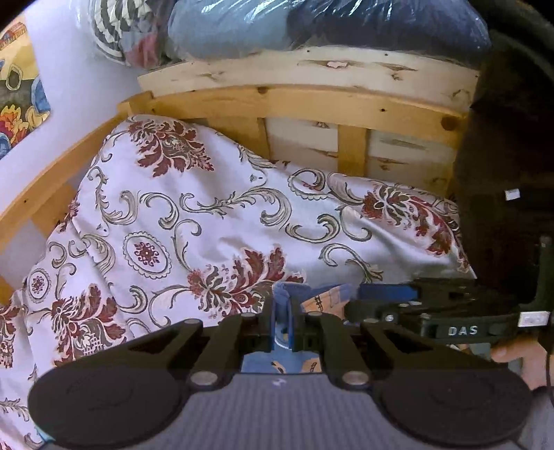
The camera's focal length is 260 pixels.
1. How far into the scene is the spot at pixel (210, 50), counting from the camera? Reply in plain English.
Maybe 34.6 cm.
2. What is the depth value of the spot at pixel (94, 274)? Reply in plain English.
The depth is 32.1 cm.
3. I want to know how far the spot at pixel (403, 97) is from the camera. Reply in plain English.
It's about 31.0 cm away.
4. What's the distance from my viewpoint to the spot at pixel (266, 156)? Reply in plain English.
About 50.3 cm from the camera.
